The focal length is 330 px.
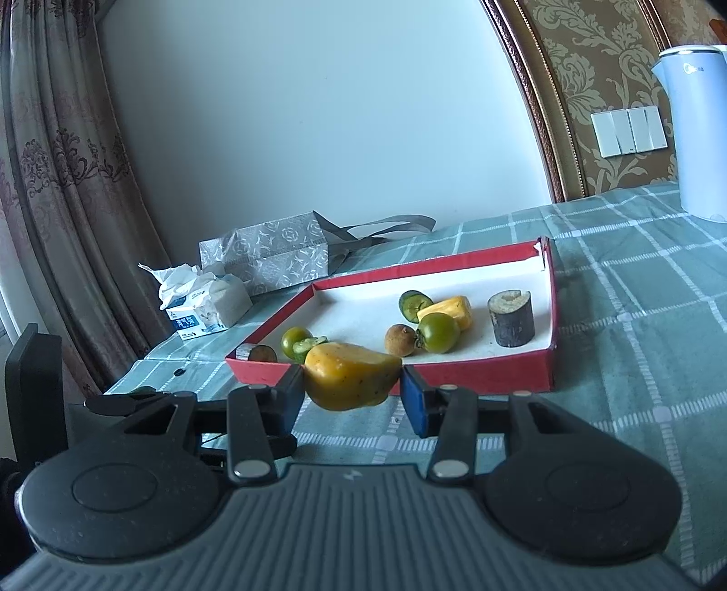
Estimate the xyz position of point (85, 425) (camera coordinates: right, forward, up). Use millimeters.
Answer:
(-171, 155, -88)

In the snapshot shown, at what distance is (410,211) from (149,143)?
0.96 m

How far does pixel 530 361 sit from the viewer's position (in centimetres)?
17.9

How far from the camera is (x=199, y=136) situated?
0.91m

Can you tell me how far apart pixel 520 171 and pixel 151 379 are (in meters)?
0.82

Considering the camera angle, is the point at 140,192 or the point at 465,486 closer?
the point at 465,486

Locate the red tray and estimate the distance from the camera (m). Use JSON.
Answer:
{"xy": [477, 375], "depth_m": 0.200}

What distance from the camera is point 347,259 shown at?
25.02 inches

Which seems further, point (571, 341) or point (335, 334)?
point (335, 334)

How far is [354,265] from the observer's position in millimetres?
589

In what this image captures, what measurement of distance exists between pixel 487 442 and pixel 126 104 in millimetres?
1470

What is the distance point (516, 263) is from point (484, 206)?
1.414ft

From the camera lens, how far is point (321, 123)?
0.77 m

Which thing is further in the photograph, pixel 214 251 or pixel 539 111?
pixel 214 251

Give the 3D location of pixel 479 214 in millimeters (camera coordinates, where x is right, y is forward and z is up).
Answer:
(295, 726, 173)

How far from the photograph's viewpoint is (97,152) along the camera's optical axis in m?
0.85

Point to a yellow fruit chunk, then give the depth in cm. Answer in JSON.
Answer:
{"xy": [352, 381], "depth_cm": 12.1}

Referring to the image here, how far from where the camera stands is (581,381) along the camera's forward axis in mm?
177

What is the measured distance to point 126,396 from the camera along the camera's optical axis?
21.7cm
